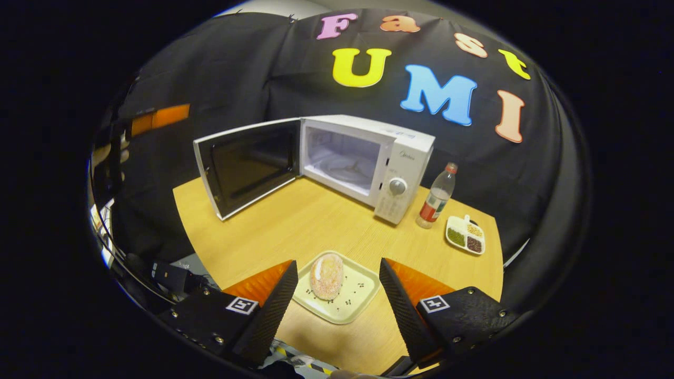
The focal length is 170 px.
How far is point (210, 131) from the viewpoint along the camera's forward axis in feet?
2.97

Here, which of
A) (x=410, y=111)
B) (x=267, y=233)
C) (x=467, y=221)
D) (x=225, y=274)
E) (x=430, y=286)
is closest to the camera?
(x=430, y=286)

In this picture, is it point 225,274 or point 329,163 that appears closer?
point 225,274

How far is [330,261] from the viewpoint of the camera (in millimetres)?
281

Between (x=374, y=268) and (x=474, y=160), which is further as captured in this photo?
(x=474, y=160)

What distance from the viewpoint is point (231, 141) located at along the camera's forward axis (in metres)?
0.33

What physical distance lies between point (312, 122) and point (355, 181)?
253 mm

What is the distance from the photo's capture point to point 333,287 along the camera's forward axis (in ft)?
0.81

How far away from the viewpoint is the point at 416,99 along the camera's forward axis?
61.1 centimetres

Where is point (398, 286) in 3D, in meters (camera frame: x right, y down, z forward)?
(0.043, 0.074, 0.096)

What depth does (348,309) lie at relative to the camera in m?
0.23

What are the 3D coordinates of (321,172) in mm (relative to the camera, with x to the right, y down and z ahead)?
(-56, -82, 573)

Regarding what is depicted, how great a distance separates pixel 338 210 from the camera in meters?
0.48

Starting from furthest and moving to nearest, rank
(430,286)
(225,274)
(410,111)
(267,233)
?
(410,111) → (267,233) → (225,274) → (430,286)

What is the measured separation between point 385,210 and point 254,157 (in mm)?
391

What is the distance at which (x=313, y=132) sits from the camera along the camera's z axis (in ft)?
1.76

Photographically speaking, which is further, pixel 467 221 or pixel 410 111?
pixel 410 111

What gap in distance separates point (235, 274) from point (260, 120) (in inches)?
40.37

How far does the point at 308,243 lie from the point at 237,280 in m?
0.19

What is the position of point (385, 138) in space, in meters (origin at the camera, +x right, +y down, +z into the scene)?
(0.114, -0.150, 0.371)

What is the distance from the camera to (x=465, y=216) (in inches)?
20.02

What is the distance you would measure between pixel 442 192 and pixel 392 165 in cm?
17.0

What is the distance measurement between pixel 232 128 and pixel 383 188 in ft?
3.64
